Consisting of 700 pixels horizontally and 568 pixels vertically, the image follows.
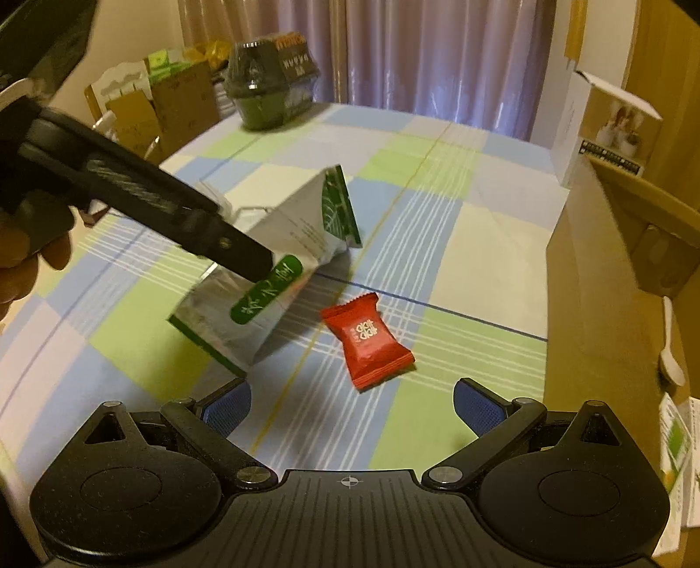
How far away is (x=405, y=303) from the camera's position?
0.284 metres

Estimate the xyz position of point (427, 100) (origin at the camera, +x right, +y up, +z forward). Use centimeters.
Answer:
(35.9, 92.1, 125.2)

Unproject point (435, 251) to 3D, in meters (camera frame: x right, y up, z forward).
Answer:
(0.089, 0.053, 0.324)

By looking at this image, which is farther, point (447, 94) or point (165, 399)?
point (447, 94)

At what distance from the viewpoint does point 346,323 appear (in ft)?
0.825

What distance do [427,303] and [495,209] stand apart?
186 mm

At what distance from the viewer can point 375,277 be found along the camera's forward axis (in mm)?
304

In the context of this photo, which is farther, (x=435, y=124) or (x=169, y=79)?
(x=169, y=79)

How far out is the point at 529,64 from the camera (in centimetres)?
90.3

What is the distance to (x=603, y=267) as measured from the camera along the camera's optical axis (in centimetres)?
16.4

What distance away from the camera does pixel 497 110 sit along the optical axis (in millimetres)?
1139

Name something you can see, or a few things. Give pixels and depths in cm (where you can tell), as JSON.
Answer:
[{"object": "red candy packet", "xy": [365, 339], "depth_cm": 24.1}, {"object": "spoon", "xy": [671, 370]}, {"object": "pouch", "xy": [271, 280]}]

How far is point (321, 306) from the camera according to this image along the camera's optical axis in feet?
0.931

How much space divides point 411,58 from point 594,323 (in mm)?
1438

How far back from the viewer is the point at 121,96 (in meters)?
0.791

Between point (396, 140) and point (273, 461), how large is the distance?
0.489m

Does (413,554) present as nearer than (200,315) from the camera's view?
Yes

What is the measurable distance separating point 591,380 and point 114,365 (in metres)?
0.371
